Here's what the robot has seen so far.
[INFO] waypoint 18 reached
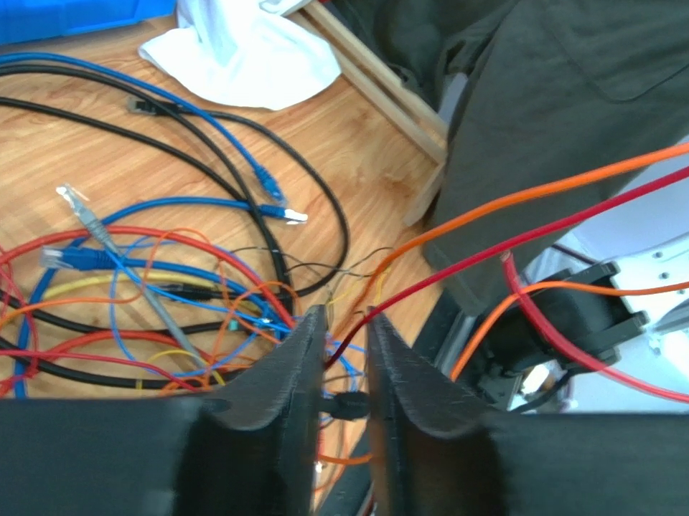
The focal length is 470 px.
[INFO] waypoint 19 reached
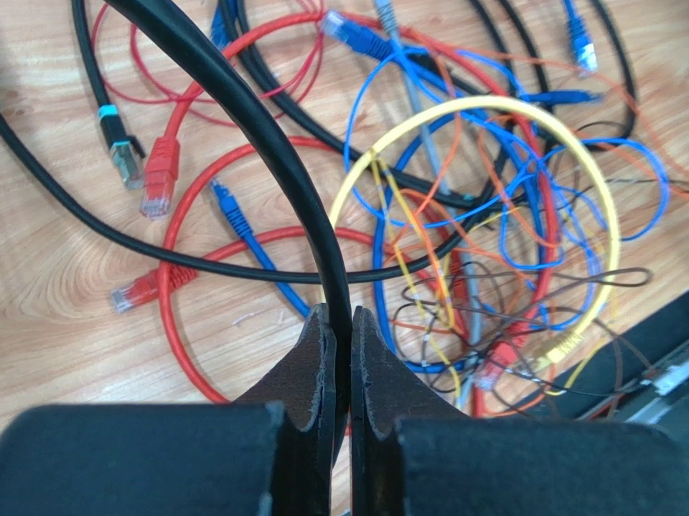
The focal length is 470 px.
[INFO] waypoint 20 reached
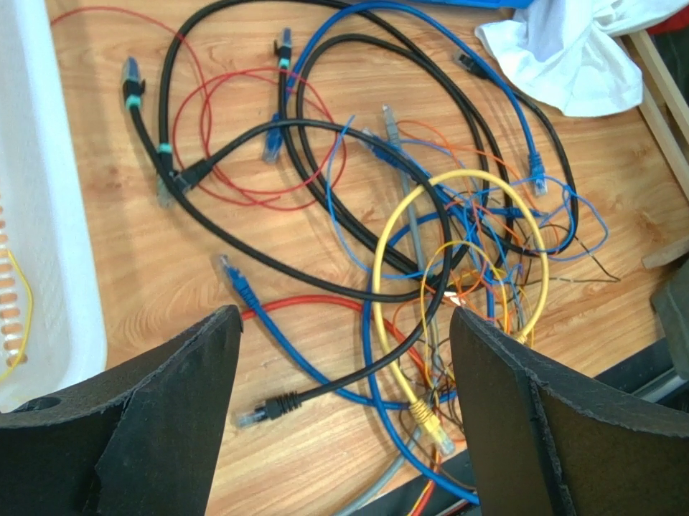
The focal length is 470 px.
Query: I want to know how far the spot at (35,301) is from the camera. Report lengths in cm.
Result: approximately 28.2 centimetres
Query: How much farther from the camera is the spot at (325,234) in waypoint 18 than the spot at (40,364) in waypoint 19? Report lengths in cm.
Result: 23.5 centimetres
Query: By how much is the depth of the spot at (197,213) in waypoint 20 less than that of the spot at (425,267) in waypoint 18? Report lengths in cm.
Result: 20.2 centimetres
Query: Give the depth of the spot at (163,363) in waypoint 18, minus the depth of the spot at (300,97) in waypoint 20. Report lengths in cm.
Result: -6.1 centimetres
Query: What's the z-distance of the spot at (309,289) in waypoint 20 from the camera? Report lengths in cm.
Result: approximately 35.5 centimetres
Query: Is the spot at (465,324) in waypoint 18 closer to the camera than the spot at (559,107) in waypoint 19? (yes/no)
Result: no
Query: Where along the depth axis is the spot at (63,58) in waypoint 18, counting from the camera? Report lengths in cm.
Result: approximately 37.9 centimetres
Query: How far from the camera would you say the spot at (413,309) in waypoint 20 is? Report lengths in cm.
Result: approximately 38.2 centimetres
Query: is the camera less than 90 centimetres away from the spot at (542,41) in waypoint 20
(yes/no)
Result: yes
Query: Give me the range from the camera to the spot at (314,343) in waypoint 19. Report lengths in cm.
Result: approximately 10.9 centimetres
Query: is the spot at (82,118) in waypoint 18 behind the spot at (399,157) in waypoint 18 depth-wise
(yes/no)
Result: no
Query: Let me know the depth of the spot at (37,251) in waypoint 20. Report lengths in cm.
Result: approximately 27.7 centimetres
